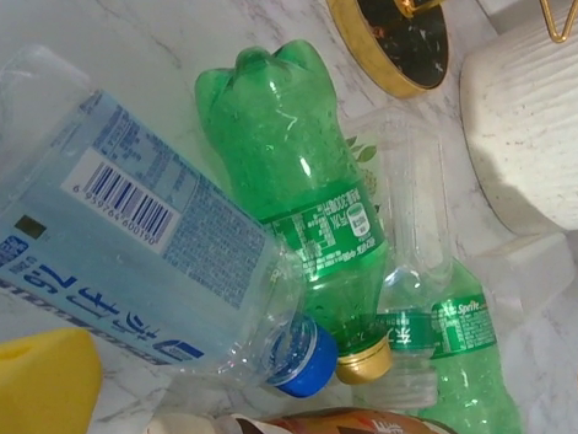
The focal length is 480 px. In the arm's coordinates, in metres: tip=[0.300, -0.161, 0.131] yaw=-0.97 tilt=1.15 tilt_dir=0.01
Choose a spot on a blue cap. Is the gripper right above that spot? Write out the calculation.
Blue cap: at (313, 353)
Going straight down, the gripper lands at: (73, 361)
Gap right in the picture: about 0.077 m
Gap up in the picture: about 0.006 m
Picture right, in the arm's axes = (cos(yaw), sin(yaw)) = (cos(-0.97), sin(-0.97)) = (0.565, -0.825)
Picture up, in the arm's axes = (-sin(yaw), cos(yaw)) = (0.825, 0.565)
Move = gap right * picture right + gap up * picture up = 0.077 * (0.565, -0.825) + 0.006 * (0.825, 0.565) = (0.048, -0.060) m
New position = tip + move = (0.300, -0.161) + (0.048, -0.060) = (0.348, -0.221) m
Length of the move = sqrt(0.048^2 + (-0.060)^2) = 0.077 m
Lined up (within 0.02 m)? 0.077 >= 0.02, so no
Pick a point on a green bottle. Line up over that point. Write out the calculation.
Green bottle: at (266, 111)
Going straight down, the gripper lands at: (73, 361)
Gap right in the picture: about 0.040 m
Gap up in the picture: about 0.100 m
Picture right, in the arm's axes = (cos(yaw), sin(yaw)) = (cos(-0.97), sin(-0.97)) = (0.565, -0.825)
Picture up, in the arm's axes = (-sin(yaw), cos(yaw)) = (0.825, 0.565)
Move = gap right * picture right + gap up * picture up = 0.040 * (0.565, -0.825) + 0.100 * (0.825, 0.565) = (0.105, 0.023) m
New position = tip + move = (0.300, -0.161) + (0.105, 0.023) = (0.405, -0.138) m
Length of the move = sqrt(0.105^2 + 0.023^2) = 0.107 m
Lined up before the move (within 0.02 m)? 0.107 >= 0.02, so no
